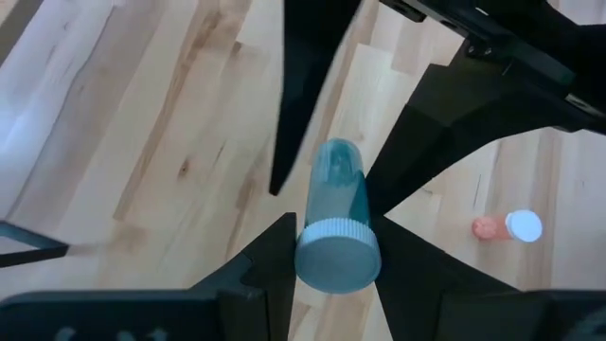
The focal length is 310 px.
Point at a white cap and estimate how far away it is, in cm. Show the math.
Pixel: (338, 255)
Edge pixels: (295, 255), (380, 255)
Span in the image = 380 - 295 = 85 px
True span ≈ 2.3 cm
Depth = focal length · true span / span in the image = 310 · 2.3 / 85 = 8.4 cm
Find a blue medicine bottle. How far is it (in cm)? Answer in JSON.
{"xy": [338, 193], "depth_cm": 10.3}
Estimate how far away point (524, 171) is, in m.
0.323
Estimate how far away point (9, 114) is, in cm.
31.1
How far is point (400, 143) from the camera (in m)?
0.116
